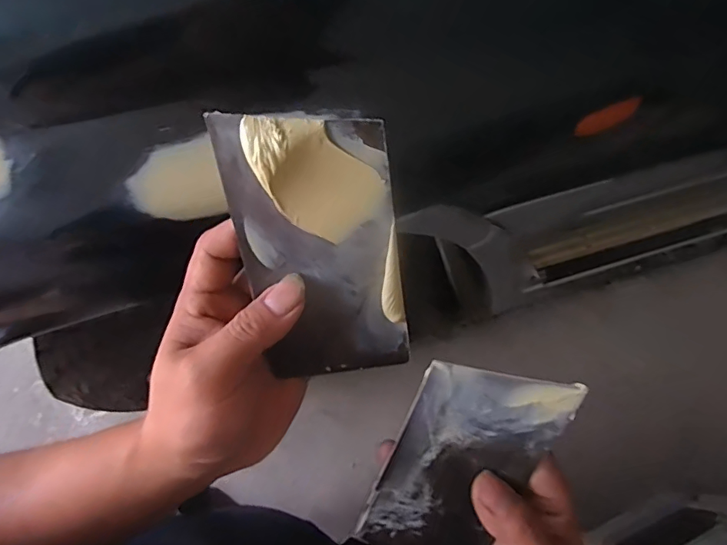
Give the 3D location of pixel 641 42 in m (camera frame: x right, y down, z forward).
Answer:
(0.260, -0.214, 0.466)

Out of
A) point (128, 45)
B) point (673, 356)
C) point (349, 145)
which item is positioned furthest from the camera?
point (673, 356)

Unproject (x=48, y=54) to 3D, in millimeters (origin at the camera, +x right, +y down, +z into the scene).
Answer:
(-243, -169, 401)

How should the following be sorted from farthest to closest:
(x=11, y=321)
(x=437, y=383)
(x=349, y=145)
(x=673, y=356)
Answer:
1. (x=673, y=356)
2. (x=11, y=321)
3. (x=437, y=383)
4. (x=349, y=145)

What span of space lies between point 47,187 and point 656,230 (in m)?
1.23

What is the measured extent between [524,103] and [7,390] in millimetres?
1627

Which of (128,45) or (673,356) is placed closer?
(128,45)

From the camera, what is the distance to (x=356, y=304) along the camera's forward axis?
25.8cm

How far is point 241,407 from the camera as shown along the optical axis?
0.794ft

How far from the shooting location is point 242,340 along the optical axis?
9.25 inches

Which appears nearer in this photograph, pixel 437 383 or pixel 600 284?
pixel 437 383

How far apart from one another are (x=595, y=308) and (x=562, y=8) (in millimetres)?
1349

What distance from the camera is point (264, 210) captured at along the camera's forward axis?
0.24 meters

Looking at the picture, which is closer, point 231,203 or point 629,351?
point 231,203

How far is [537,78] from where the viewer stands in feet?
1.59

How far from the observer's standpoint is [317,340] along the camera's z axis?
0.882 ft

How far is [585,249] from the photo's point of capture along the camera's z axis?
3.928 ft

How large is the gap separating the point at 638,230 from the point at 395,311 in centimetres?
113.3

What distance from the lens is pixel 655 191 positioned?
1.08 meters

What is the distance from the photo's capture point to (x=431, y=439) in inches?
10.32

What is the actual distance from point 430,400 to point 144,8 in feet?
1.23

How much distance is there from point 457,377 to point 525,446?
0.178ft

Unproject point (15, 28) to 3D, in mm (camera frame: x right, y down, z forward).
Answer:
(-260, -183, 389)
